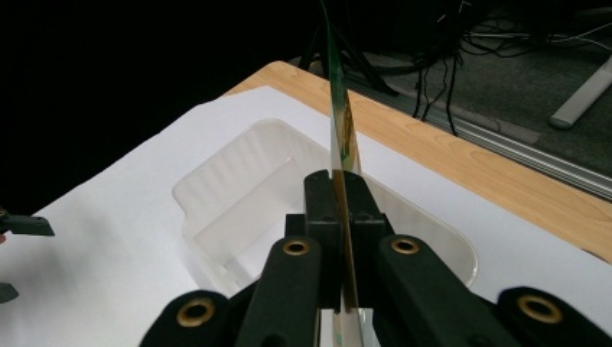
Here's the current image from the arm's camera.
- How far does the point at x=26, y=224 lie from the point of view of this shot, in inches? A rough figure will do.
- 12 inches.
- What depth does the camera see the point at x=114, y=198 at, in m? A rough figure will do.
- 0.43 meters.
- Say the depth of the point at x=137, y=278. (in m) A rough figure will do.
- 0.34 meters.
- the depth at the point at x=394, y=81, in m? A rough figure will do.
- 1.54 meters.
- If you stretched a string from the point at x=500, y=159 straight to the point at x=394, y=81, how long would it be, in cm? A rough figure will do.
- 128 centimeters.
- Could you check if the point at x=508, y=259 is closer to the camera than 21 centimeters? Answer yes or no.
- No.
